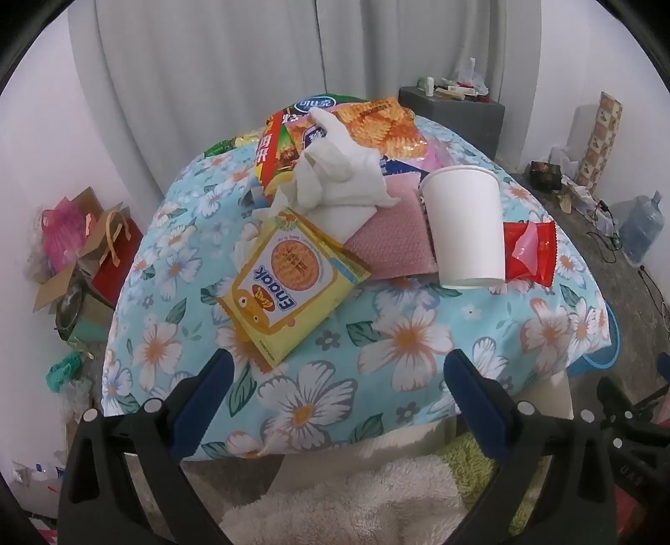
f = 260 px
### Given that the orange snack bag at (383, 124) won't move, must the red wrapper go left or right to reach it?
Left.

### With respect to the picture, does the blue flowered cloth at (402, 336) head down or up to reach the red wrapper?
Up.

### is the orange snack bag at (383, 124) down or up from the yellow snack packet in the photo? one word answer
Up.

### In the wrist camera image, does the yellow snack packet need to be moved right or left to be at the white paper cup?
Right.

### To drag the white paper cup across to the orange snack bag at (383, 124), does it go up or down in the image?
Up.

